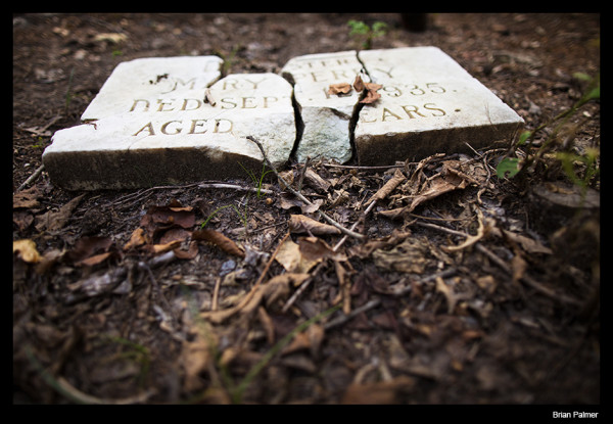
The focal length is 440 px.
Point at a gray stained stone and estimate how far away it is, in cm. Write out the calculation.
Pixel: (235, 108)
Edges: (55, 137), (501, 100)
Size in pixels = √((501 − 55)² + (137 − 100)²) = 448 px
True size ≈ 47.0 cm
Depth = focal length × true size ÷ size in pixels = 440 × 47.0 ÷ 448 = 46.2 cm
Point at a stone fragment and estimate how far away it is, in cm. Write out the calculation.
Pixel: (174, 131)
Edges: (43, 153), (292, 108)
Size in pixels = √((292 − 43)² + (153 − 108)²) = 253 px
True size ≈ 25.6 cm
Depth = focal length × true size ÷ size in pixels = 440 × 25.6 ÷ 253 = 44.5 cm
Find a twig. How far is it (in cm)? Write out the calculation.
Pixel: (507, 267)
Edges: (417, 222), (578, 303)
Size in pixels = √((578 − 417)² + (303 − 222)²) = 180 px
True size ≈ 13.2 cm
Depth = focal length × true size ÷ size in pixels = 440 × 13.2 ÷ 180 = 32.3 cm
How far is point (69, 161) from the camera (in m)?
0.42
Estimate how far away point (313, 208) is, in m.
0.41
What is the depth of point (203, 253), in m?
0.38
